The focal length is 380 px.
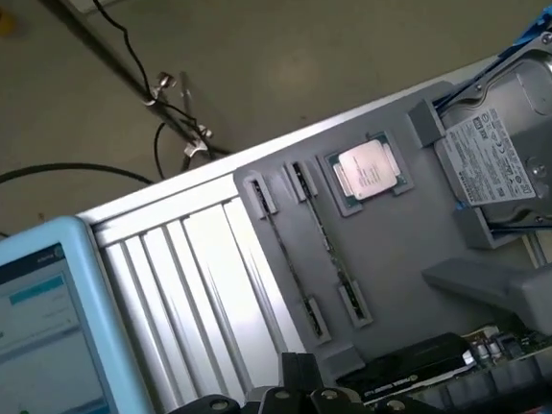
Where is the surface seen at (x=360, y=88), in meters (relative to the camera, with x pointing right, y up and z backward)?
(0.263, 0.367, -1.194)

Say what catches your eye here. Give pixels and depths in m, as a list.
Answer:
- white-framed screen (28,354): 0.288 m
- silver hard drive (507,147): 0.236 m
- silver-topped processor (367,169): 0.314 m
- grey tray (392,264): 0.321 m

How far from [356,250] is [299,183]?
0.08 metres

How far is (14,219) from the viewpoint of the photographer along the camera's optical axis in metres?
1.15

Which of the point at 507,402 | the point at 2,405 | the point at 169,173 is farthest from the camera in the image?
the point at 169,173

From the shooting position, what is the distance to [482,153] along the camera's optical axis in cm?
26.1

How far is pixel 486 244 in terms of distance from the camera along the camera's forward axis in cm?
29.2

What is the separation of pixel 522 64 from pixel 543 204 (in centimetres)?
8.2

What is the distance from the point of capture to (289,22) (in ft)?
4.00

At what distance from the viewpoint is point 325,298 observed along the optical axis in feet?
1.04

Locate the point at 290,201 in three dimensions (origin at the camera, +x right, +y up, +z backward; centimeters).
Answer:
(1.2, 0.5, -32.5)

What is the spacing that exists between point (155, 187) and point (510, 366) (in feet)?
1.13

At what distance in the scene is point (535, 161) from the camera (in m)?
0.22

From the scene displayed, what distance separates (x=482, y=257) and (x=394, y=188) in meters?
0.10

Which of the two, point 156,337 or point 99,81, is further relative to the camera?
point 99,81

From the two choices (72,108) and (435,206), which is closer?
(435,206)

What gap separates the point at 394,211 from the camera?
1.064 ft

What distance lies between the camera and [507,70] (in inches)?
8.39
